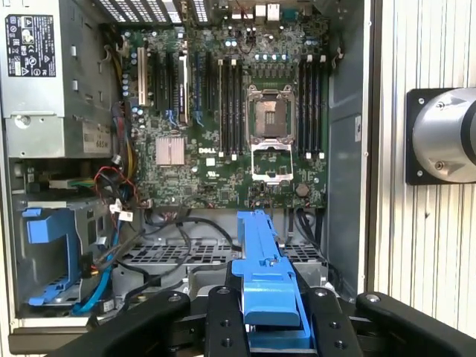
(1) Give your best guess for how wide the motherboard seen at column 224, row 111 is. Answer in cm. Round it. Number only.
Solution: 31
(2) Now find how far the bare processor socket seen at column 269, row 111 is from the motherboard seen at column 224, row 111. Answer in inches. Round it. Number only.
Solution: 3
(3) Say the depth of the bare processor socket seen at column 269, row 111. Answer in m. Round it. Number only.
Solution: 0.46
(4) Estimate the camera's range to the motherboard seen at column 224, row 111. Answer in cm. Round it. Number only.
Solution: 46
